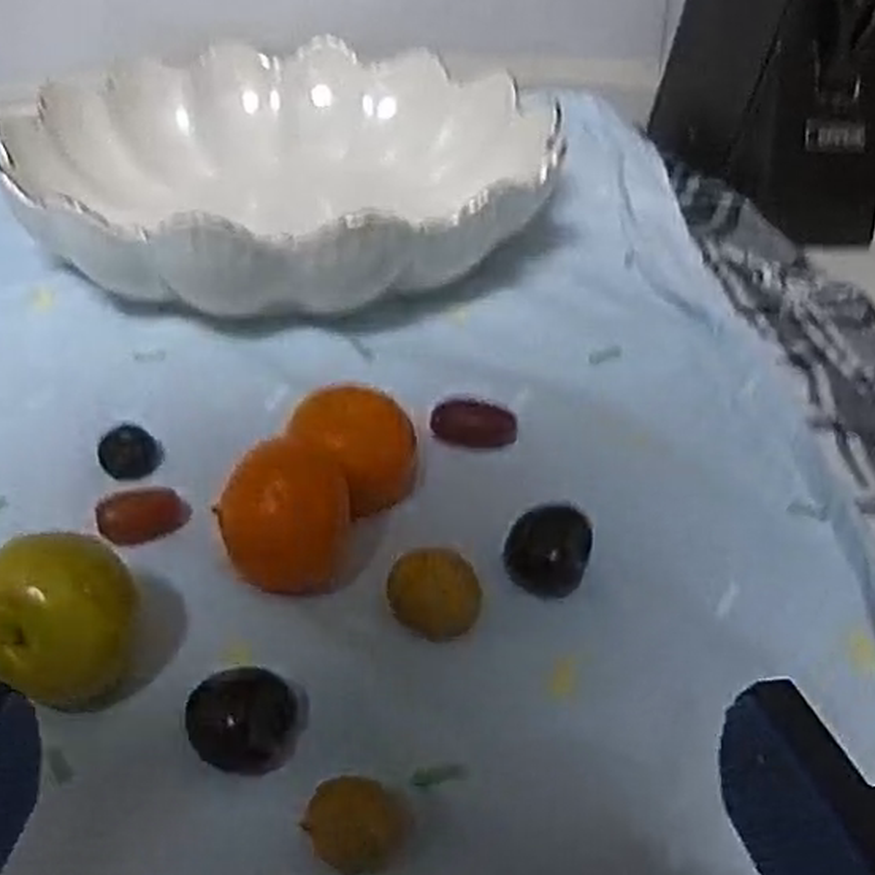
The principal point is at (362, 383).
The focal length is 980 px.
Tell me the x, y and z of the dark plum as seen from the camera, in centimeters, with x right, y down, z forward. (-3.5, 7.7, 23.5)
